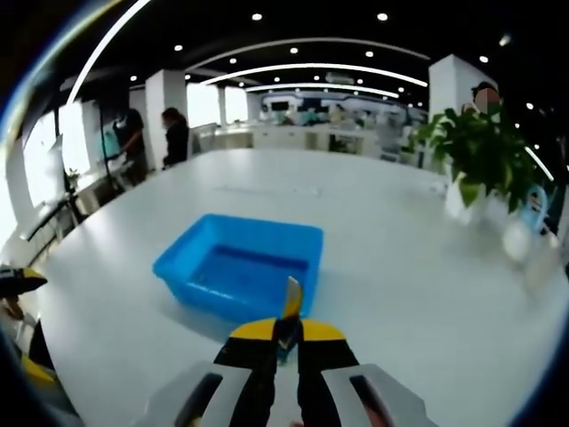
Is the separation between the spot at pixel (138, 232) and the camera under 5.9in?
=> no
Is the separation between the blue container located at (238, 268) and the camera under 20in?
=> yes
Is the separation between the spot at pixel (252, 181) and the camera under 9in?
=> no
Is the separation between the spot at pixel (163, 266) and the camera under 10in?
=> yes
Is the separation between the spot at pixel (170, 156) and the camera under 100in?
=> yes
